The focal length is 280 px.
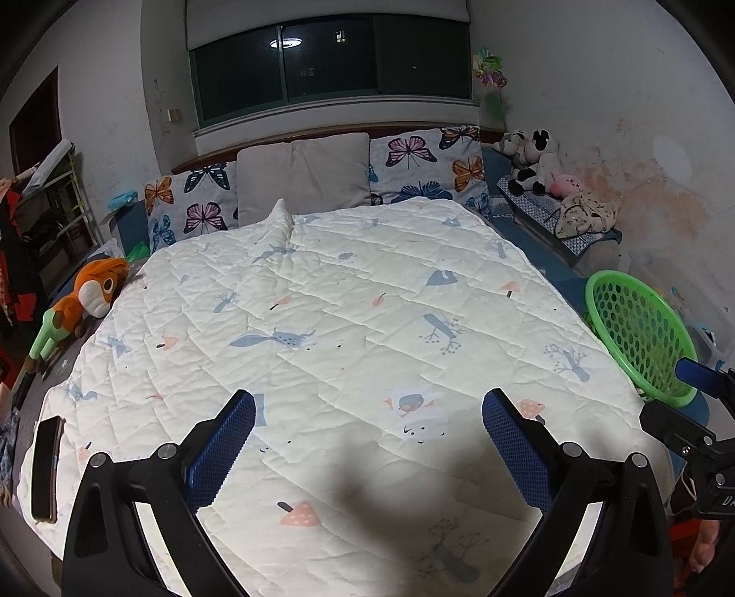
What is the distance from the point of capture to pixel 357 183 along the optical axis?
1.09m

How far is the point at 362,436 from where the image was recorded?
0.22 meters

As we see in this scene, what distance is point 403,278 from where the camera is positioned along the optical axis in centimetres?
37.9

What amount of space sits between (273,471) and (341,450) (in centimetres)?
5.9

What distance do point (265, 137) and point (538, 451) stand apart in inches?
82.43

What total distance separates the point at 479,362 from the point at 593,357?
14.7 centimetres

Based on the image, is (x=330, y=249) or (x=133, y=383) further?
(x=330, y=249)

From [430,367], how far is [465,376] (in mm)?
36

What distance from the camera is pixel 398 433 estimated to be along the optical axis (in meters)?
0.22

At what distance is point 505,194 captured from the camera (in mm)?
1224

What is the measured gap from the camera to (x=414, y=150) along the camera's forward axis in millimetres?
1049

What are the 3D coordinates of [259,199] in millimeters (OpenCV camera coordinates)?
(-450, -476, 1070)

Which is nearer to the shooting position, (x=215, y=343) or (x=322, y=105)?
(x=215, y=343)

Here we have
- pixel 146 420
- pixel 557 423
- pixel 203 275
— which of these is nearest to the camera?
pixel 557 423

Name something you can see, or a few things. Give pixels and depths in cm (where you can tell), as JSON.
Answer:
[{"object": "white quilt", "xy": [349, 322], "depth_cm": 32.2}, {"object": "dark phone", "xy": [46, 469]}, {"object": "orange plush toy", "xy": [87, 303]}, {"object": "grey cushion", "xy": [303, 175], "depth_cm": 104.8}]

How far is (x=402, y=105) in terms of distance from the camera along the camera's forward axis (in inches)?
61.27

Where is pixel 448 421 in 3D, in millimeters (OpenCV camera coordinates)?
(69, 92, 220)

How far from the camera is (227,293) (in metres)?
0.39
